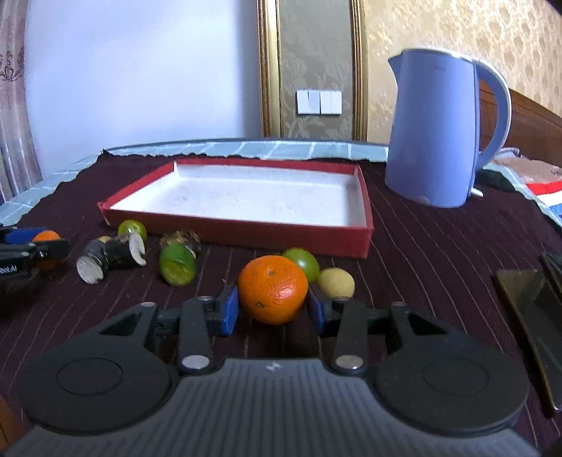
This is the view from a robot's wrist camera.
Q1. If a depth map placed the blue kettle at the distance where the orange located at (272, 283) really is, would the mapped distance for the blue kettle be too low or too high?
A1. too low

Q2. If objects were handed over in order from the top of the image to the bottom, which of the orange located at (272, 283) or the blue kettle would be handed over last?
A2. the orange

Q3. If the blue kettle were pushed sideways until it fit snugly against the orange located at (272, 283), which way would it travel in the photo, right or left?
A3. left

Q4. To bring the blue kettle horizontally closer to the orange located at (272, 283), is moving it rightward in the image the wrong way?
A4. yes

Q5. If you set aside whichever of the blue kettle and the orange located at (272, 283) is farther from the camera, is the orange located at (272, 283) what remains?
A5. yes

